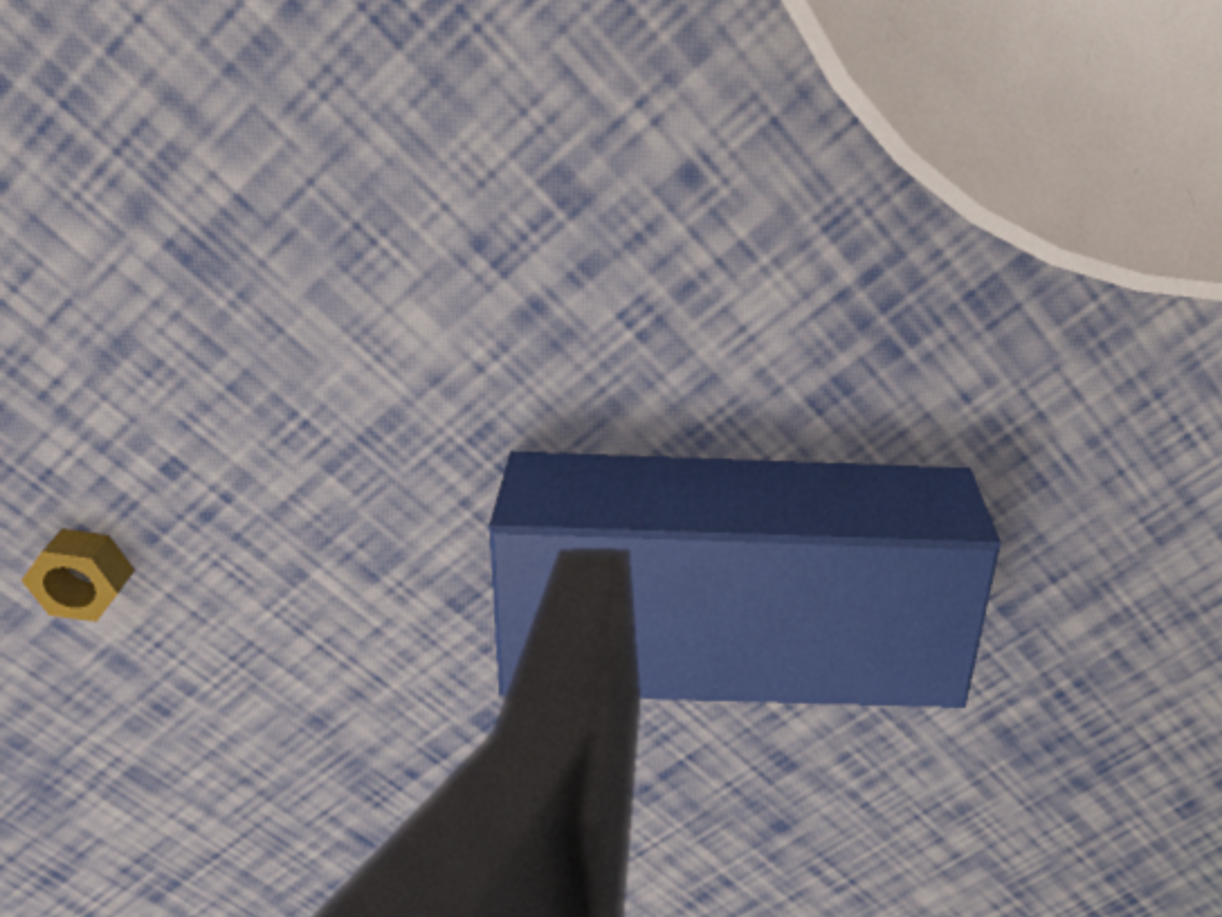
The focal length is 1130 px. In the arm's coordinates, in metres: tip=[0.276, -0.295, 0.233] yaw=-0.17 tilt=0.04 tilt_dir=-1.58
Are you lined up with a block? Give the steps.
Block: at (762, 572)
Going straight down, the gripper lands at: (858, 167)
Error right in the image ≈ -0.021 m
Error up in the image ≈ -0.077 m
Image right, in the arm's axes = (cos(yaw), sin(yaw)) = (cos(-0.17), sin(-0.17)) = (0.986, -0.169)
Image up, in the arm's axes = (-sin(yaw), cos(yaw)) = (0.169, 0.986)
Move = error right × image right + error up × image up = -0.021 × (0.986, -0.169) + (-0.077) × (0.169, 0.986) = (-0.034, -0.072) m
Goal = tip + move = (0.276, -0.295) + (-0.034, -0.072) = (0.242, -0.367) m
Length of the move = √((-0.034)² + (-0.072)²) = 0.080 m
Lined up (within 0.02 m)? 0.080 ≥ 0.02, so no
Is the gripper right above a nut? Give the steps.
Nut: at (70, 587)
Going straight down, the gripper lands at: (858, 167)
Error right in the image ≈ -0.190 m
Error up in the image ≈ -0.098 m
Image right, in the arm's axes = (cos(yaw), sin(yaw)) = (cos(-0.17), sin(-0.17)) = (0.986, -0.169)
Image up, in the arm's axes = (-sin(yaw), cos(yaw)) = (0.169, 0.986)
Move = error right × image right + error up × image up = -0.190 × (0.986, -0.169) + (-0.098) × (0.169, 0.986) = (-0.204, -0.065) m
Goal = tip + move = (0.276, -0.295) + (-0.204, -0.065) = (0.072, -0.360) m
Length of the move = √((-0.204)² + (-0.065)²) = 0.214 m
Lined up (within 0.02 m)? 0.214 ≥ 0.02, so no
